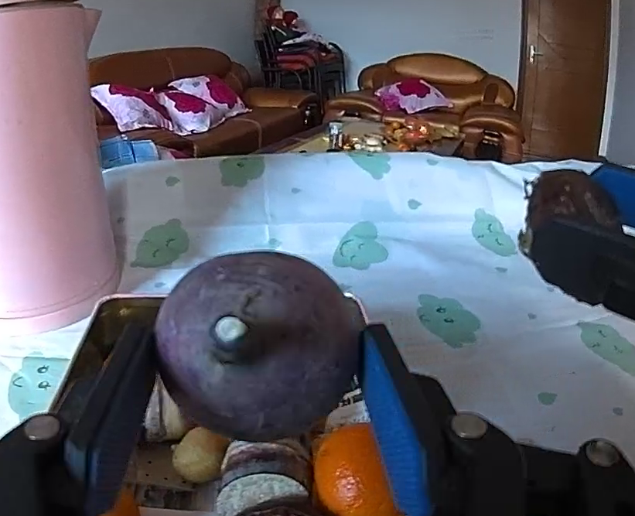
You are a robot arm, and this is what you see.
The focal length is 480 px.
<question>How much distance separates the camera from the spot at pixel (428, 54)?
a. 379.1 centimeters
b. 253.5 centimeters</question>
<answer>a. 379.1 centimeters</answer>
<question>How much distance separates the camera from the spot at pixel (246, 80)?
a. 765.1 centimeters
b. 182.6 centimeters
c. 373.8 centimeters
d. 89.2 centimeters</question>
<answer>c. 373.8 centimeters</answer>
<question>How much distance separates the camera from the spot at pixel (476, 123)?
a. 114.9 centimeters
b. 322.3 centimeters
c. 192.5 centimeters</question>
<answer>b. 322.3 centimeters</answer>
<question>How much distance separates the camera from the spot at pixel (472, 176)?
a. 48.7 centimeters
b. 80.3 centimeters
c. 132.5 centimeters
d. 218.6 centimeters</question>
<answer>a. 48.7 centimeters</answer>
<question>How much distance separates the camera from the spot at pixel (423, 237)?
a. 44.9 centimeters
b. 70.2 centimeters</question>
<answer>a. 44.9 centimeters</answer>
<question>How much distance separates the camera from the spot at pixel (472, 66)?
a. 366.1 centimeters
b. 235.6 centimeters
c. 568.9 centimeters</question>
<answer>a. 366.1 centimeters</answer>
